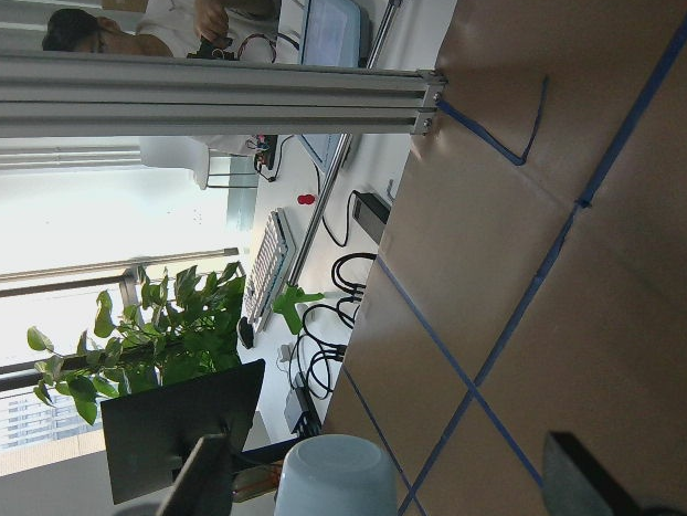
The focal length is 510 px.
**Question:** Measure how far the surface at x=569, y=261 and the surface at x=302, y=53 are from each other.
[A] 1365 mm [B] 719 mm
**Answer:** [B]

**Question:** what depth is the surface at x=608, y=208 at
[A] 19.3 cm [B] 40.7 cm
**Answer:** [B]

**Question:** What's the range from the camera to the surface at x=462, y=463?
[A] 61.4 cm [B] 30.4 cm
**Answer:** [A]

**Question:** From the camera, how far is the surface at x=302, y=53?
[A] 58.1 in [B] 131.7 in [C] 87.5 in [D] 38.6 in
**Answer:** [D]

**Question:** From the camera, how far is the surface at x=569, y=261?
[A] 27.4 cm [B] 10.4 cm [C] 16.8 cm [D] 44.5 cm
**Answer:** [D]

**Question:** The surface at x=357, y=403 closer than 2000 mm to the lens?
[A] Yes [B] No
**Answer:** [A]

